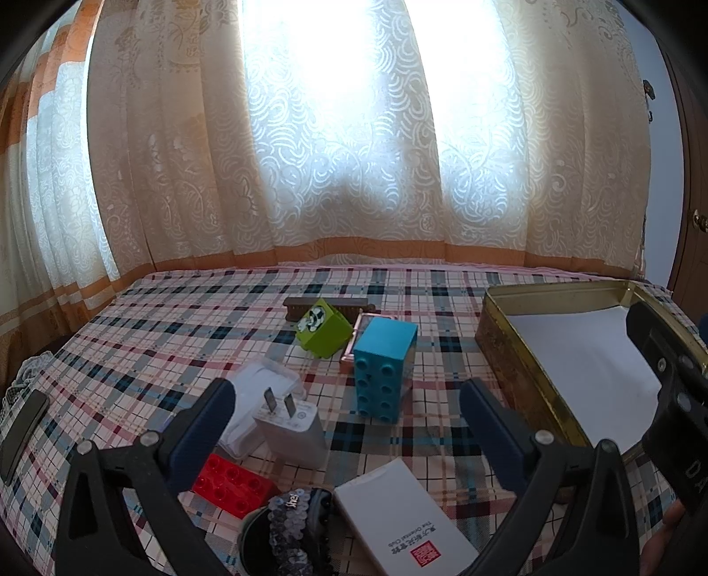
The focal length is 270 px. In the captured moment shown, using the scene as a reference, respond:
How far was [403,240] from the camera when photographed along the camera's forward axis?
403 mm

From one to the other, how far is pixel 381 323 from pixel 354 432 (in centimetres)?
7.9

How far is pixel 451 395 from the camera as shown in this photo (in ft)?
0.635

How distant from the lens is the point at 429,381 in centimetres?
21.0

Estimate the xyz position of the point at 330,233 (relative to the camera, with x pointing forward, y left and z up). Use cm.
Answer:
(44.3, 2.6, 11.6)

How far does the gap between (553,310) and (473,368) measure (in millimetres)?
142

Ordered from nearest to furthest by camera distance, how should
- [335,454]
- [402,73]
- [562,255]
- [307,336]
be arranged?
[335,454] < [307,336] < [402,73] < [562,255]

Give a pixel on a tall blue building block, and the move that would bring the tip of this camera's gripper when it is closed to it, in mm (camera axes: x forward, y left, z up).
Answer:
[383,370], offset (23, -22, -4)

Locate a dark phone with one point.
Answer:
[22,428]

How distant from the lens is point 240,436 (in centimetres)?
15.3

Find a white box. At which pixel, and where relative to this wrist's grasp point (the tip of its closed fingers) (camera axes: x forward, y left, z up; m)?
(405, 527), offset (-0.038, -0.028, -0.071)

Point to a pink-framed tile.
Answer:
[361, 328]

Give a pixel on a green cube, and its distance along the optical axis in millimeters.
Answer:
(323,328), 228 millimeters

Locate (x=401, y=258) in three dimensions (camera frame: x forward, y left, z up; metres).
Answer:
(0.418, -0.088, 0.071)

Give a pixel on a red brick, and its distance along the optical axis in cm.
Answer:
(232, 485), 12.1 cm

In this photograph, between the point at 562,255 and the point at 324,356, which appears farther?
the point at 562,255

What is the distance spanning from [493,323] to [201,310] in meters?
0.354

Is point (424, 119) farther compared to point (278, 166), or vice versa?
point (278, 166)

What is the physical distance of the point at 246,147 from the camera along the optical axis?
1.092 ft

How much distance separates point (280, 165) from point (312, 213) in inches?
3.77

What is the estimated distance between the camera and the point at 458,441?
0.512 feet

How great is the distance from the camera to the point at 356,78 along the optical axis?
0.934 ft

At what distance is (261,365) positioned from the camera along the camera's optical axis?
0.207 meters
